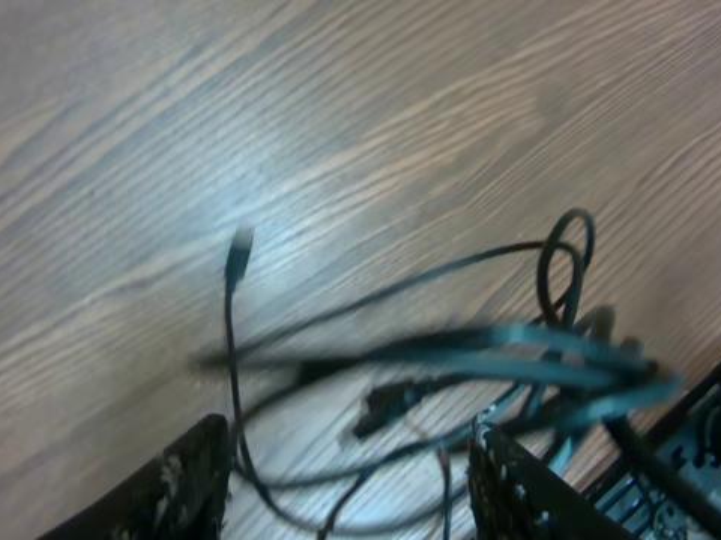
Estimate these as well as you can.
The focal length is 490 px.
depth to point (643, 45): 47.2 centimetres
depth at point (161, 206): 35.0 centimetres
point (714, 498) z distance from camera: 41.7 centimetres
depth of point (398, 165): 39.9 centimetres
depth of point (567, 24): 44.9 centimetres
